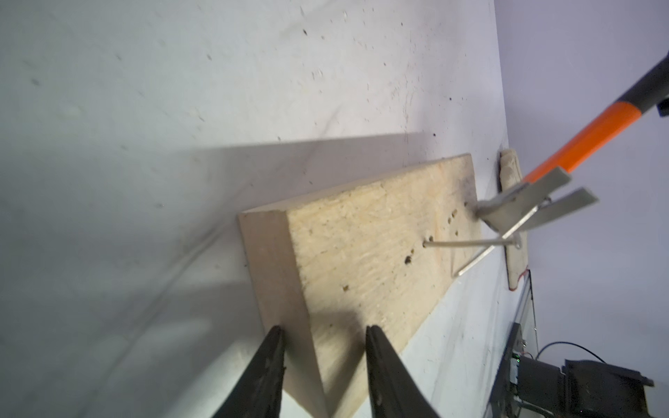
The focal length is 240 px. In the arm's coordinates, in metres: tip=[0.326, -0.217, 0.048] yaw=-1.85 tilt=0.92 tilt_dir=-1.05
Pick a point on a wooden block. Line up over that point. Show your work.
Wooden block: pixel (345, 272)
Going straight down, the gripper lands at: (329, 339)
Gap right in the picture ≈ 0.000 m
Gap up in the picture ≈ 0.025 m
Picture right, in the arm's axes = (cos(yaw), sin(yaw)) = (cos(-1.85), sin(-1.85)) = (-0.276, -0.961)
Picture up, in the arm's axes = (-sin(yaw), cos(yaw)) = (0.961, -0.276)
Move = gap right × picture right + gap up × picture up = 0.000 × (-0.276, -0.961) + 0.025 × (0.961, -0.276) = (0.024, -0.007) m
New position = tip + move = (0.326, -0.217) + (0.024, -0.007) = (0.350, -0.224) m
Distance to move = √(0.024² + (-0.007)²) = 0.025 m
Lined up before moving (within 0.02 m)? 0.025 ≥ 0.02, so no
